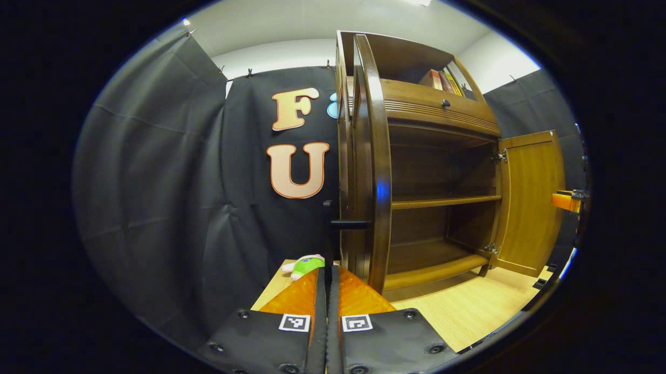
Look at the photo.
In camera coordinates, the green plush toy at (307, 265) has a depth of 60 cm.
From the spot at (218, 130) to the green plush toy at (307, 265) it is 86 cm.
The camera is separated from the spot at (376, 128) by 14 cm.
